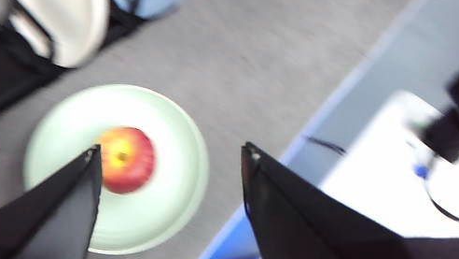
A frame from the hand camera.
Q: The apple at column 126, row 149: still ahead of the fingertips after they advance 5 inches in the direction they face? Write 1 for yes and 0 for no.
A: 1
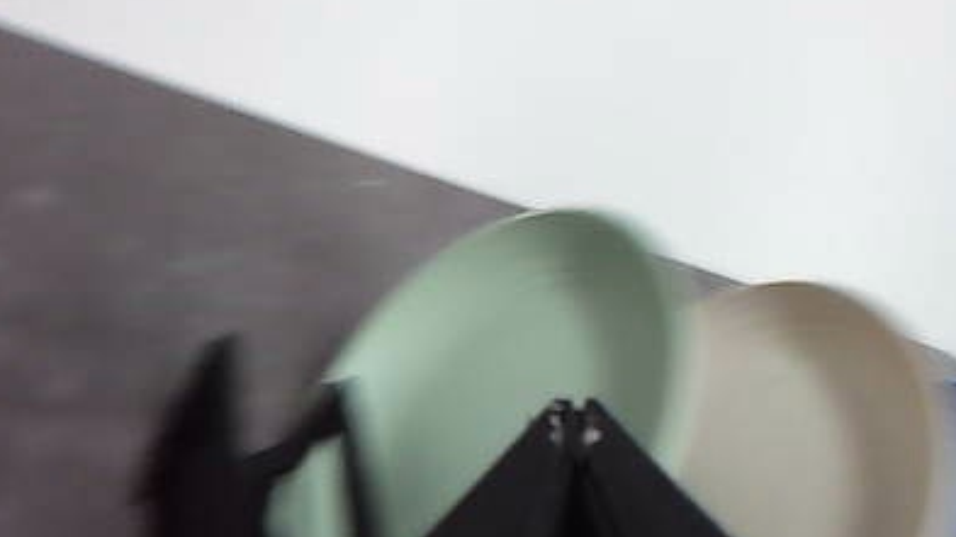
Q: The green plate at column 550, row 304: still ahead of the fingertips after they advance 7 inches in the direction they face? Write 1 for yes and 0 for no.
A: 1
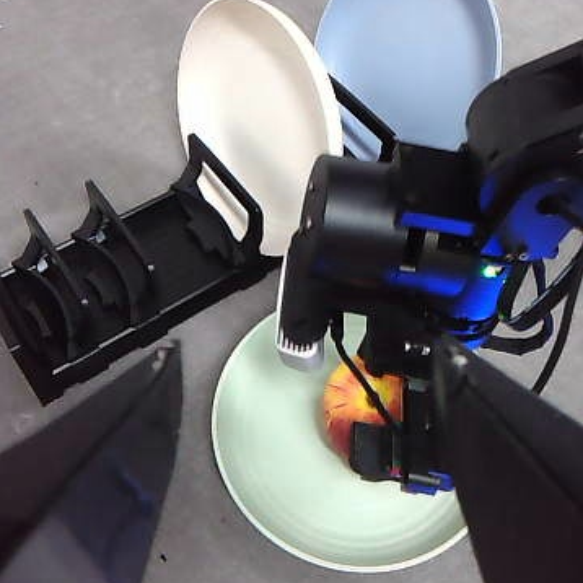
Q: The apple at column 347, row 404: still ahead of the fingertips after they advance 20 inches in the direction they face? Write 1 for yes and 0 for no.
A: 0
